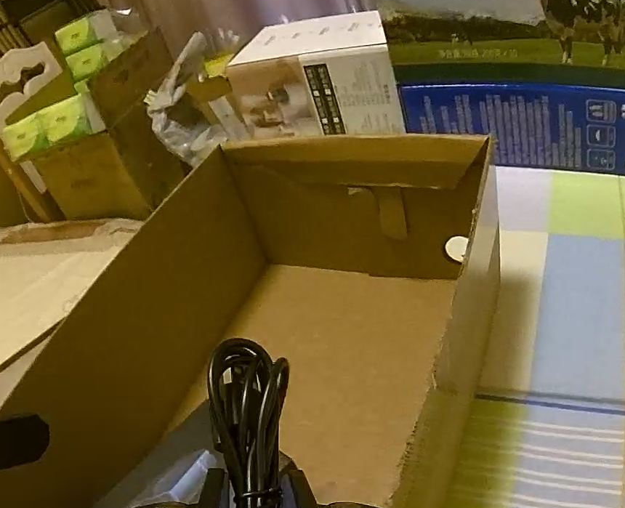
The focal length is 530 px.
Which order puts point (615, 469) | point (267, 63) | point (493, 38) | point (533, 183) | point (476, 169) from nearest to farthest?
1. point (615, 469)
2. point (476, 169)
3. point (493, 38)
4. point (533, 183)
5. point (267, 63)

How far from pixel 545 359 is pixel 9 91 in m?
1.436

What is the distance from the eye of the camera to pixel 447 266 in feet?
1.353

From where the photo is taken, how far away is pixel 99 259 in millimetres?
1133

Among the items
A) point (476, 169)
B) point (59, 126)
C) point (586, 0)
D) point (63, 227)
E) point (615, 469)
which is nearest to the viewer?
point (615, 469)

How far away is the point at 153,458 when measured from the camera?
300mm

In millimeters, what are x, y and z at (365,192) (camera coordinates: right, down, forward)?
(39, -45, 393)

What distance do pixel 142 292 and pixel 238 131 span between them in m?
0.870

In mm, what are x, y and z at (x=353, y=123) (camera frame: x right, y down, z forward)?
(45, -141, 573)

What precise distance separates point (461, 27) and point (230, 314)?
0.329 m

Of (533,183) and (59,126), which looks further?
(59,126)

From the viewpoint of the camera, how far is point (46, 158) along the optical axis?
1.159m

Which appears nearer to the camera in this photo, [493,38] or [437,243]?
[437,243]

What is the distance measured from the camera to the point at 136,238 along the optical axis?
0.345 metres

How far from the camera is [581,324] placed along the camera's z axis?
1.180 feet

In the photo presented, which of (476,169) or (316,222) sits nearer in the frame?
(476,169)

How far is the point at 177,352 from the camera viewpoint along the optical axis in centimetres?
38.3

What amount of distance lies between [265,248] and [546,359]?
0.837 feet

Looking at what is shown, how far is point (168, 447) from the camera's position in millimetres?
305

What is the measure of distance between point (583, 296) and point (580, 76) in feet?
0.678

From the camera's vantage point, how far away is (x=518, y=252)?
1.414 ft

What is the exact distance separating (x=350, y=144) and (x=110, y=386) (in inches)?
8.99

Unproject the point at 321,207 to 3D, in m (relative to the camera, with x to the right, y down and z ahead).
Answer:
(0.007, -0.036, 0.423)
